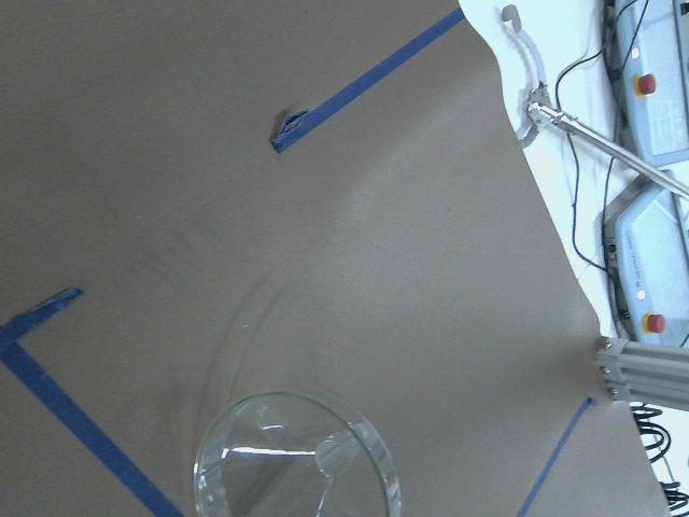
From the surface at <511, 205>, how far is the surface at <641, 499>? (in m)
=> 0.414 m
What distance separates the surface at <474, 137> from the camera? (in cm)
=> 41.9 cm
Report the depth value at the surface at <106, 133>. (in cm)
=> 25.3 cm
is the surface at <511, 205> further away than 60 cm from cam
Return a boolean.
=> false
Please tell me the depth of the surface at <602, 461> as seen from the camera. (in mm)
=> 536 mm
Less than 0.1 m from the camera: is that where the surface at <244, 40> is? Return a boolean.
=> false
